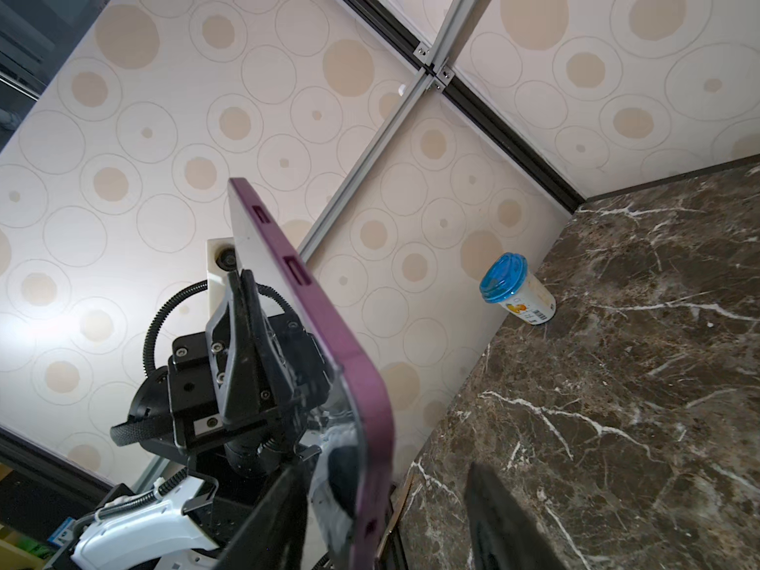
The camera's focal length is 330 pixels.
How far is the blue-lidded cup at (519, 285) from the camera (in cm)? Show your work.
Actual size ≈ 12.5 cm
Opposite edges: (488, 270), (555, 304)
Apparent size = √((555 − 488)² + (304 − 270)²) = 75 px
Distance from the camera = focal length × actual size / apparent size = 330 × 12.5 / 75 = 55.0 cm
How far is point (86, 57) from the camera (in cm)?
60.3
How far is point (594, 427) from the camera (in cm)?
39.3
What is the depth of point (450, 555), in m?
0.466
